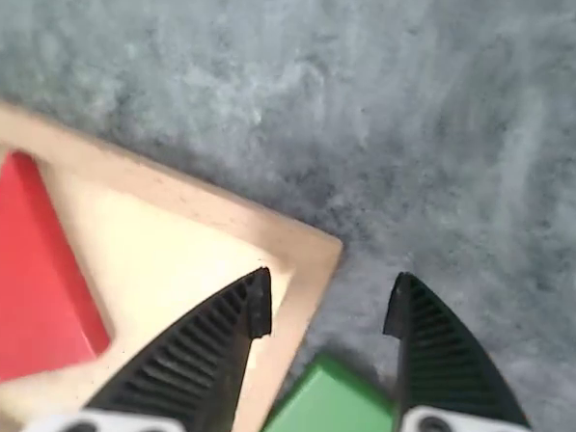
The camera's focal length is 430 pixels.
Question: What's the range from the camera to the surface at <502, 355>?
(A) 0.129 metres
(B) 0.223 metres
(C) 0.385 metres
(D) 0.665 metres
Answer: (A)

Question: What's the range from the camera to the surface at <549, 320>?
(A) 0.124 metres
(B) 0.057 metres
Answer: (A)

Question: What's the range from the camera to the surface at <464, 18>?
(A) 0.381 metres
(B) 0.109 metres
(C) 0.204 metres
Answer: (B)

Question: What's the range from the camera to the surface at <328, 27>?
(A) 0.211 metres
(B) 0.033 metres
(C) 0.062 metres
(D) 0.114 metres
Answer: (D)

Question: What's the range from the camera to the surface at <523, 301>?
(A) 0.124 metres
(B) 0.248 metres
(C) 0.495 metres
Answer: (A)

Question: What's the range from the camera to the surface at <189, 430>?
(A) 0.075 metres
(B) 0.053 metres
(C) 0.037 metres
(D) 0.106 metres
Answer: (A)

